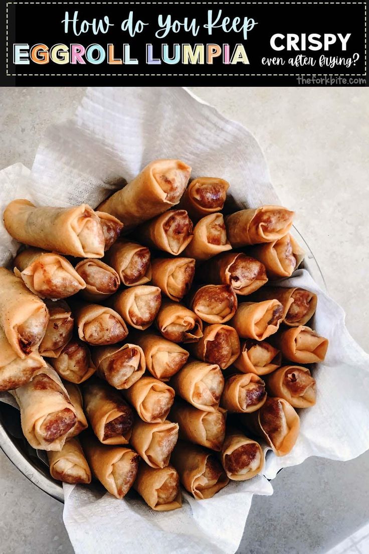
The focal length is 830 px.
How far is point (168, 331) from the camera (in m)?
0.77
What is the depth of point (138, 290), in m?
0.77
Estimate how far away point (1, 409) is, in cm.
80.4
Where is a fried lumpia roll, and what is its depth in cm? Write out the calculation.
Location: (56, 229)
Endpoints: (4, 216), (105, 240)
Size in the image = √((105 - 4)² + (240 - 216)²) = 104 px
Physical size ≈ 9.0 cm
Distance = focal length × physical size / size in the image = 830 × 9.0 / 104 = 71.8 cm
